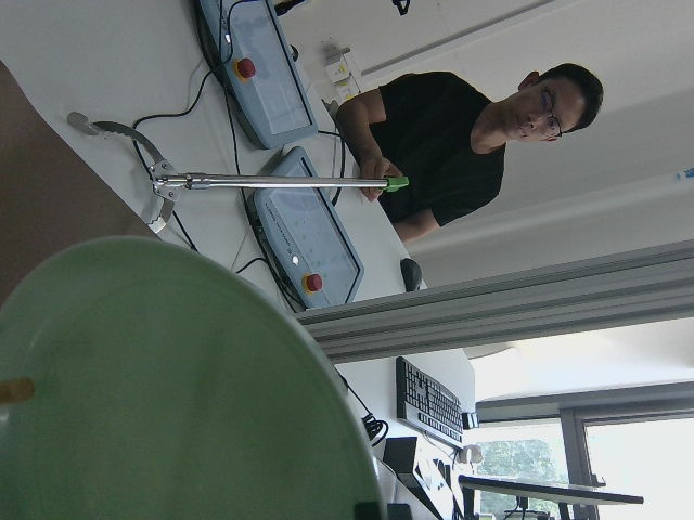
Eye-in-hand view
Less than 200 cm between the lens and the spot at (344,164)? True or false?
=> true
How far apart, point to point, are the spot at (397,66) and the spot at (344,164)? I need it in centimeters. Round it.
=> roughly 132 cm
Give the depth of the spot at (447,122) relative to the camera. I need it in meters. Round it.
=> I'd estimate 1.50 m.
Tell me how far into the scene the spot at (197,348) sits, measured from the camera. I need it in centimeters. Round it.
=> Close to 19 cm.
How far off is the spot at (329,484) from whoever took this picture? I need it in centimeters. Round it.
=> Roughly 17 cm.
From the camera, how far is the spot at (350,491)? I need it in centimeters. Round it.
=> The depth is 17 cm.
